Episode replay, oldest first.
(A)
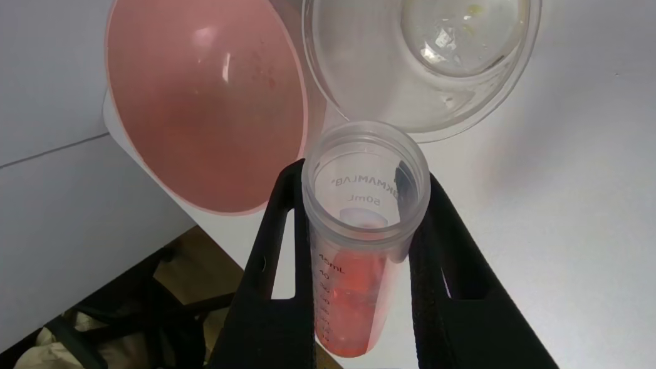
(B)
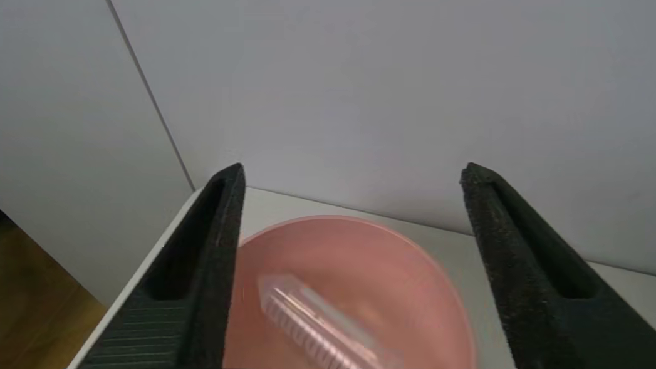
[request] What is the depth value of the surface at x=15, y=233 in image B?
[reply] ~1.387 m.
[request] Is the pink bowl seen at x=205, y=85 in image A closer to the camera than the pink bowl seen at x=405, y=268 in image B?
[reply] Nope.
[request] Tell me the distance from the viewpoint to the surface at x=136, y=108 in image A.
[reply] ~0.273 m.
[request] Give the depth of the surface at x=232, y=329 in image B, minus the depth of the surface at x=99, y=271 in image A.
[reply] -0.397 m.
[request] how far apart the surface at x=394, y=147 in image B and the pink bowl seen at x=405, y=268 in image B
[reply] ~0.087 m.
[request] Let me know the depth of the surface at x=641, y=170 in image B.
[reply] ~0.243 m.
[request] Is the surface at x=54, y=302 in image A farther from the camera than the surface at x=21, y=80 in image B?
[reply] Yep.
